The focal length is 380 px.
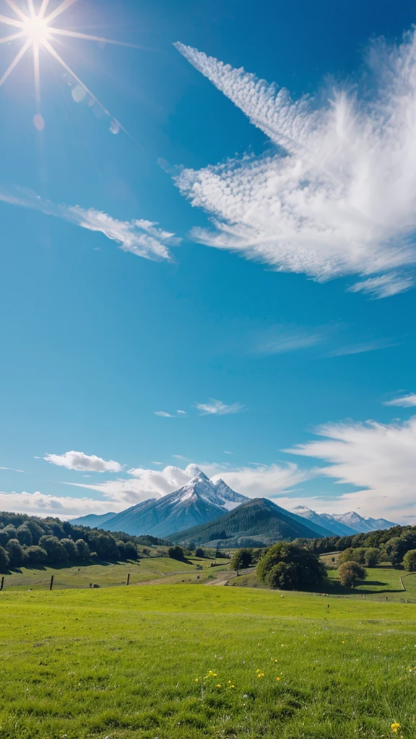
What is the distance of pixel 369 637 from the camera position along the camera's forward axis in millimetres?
18953

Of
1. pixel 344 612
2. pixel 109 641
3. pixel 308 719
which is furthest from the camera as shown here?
pixel 344 612

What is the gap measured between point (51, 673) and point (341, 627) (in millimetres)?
22607

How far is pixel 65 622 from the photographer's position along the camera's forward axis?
27656 millimetres

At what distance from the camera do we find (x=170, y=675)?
12.2 meters

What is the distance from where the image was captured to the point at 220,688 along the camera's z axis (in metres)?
10.9

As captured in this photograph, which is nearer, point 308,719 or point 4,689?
point 308,719

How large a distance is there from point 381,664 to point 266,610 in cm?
4478

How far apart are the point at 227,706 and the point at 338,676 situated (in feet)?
12.5

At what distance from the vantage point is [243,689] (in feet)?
34.9

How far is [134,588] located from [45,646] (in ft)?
218

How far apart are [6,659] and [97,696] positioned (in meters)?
6.46

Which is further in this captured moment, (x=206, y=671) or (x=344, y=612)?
(x=344, y=612)

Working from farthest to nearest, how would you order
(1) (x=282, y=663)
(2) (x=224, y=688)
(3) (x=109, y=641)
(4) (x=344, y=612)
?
1. (4) (x=344, y=612)
2. (3) (x=109, y=641)
3. (1) (x=282, y=663)
4. (2) (x=224, y=688)

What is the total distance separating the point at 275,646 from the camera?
16281 mm

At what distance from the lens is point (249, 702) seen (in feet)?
32.7

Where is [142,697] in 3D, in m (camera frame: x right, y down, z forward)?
(-1.84, 9.24, 10.59)

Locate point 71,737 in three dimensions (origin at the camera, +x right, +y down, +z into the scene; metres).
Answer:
(-3.11, 8.37, 8.55)

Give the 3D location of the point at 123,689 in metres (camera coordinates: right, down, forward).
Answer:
(-2.50, 9.44, 11.09)

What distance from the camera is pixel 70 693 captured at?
10.9 meters

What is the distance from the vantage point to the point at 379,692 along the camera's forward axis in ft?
33.8

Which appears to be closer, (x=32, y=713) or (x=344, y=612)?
(x=32, y=713)

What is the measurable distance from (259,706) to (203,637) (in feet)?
39.3
